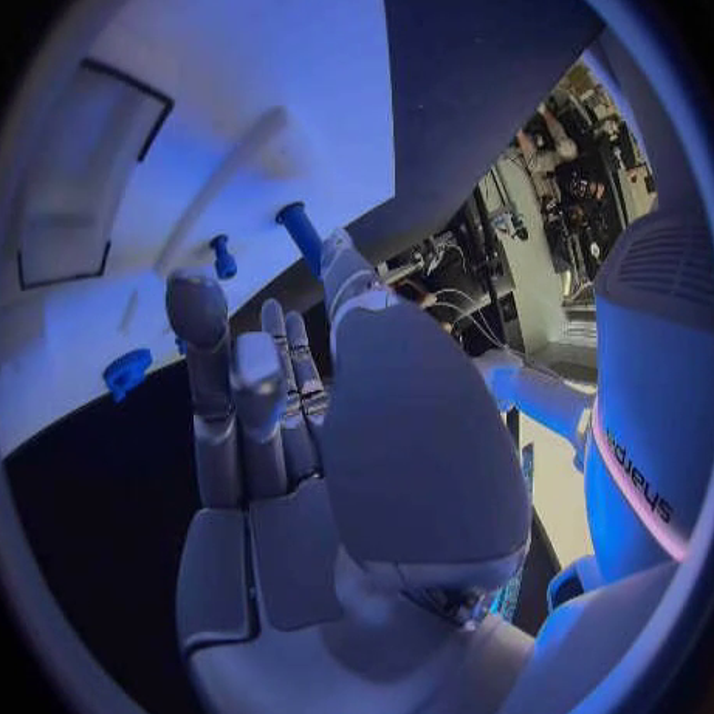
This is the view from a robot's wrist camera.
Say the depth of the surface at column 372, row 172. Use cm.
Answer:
approx. 14.2 centimeters
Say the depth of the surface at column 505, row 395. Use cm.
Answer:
approx. 42.8 centimeters
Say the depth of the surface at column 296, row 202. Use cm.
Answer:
approx. 12.3 centimeters
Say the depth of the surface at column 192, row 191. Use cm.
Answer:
approx. 6.5 centimeters
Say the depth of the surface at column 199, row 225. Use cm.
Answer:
approx. 8.3 centimeters
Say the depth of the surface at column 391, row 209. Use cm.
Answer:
approx. 24.4 centimeters
